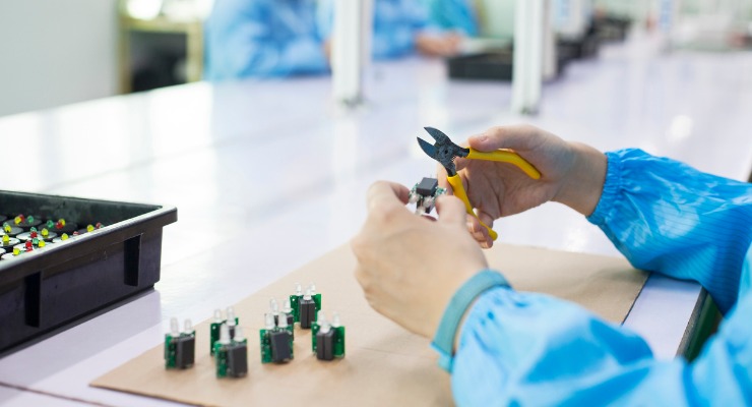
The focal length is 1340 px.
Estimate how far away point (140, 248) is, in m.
1.131
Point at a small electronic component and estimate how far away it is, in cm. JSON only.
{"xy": [180, 345], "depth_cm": 100.4}
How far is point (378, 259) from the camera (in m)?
0.987
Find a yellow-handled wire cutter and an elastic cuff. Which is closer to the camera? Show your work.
Yellow-handled wire cutter: at (456, 151), depth ≈ 121.3 cm
Elastic cuff: at (459, 310), depth ≈ 95.2 cm
Depths: 95.2 < 121.3
Closer: elastic cuff
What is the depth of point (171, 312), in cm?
114.0
